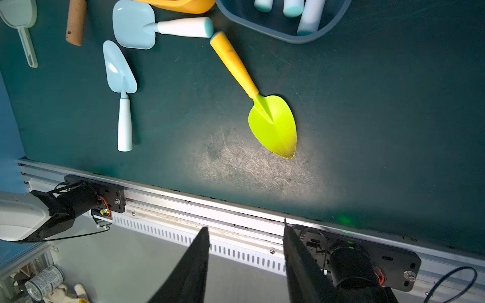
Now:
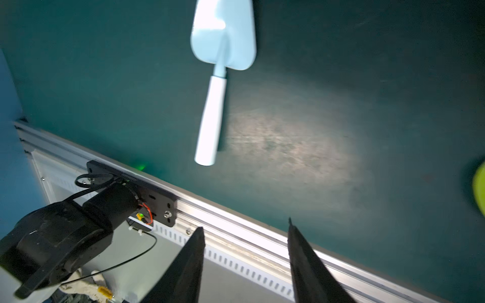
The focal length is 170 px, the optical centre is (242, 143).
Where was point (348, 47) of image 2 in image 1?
[176, 70]
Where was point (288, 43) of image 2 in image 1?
[152, 74]
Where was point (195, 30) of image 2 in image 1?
[108, 76]
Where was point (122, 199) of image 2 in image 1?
[84, 194]
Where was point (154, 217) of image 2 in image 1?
[110, 207]
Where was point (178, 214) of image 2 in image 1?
[127, 202]
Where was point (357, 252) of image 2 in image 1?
[232, 194]
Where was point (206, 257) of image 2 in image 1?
[151, 234]
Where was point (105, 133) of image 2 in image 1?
[75, 152]
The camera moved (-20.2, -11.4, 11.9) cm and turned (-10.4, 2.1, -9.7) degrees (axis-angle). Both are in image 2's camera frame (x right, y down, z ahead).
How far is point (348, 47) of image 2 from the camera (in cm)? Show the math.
Match in image 1: (176, 70)
Lens distortion: small, but non-square pixels can throw off triangulation
Depth by eye ≈ 15.9 cm
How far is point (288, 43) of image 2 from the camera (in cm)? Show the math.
Match in image 1: (152, 74)
Lens distortion: small, but non-square pixels can throw off triangulation
Depth by eye ≈ 17.2 cm
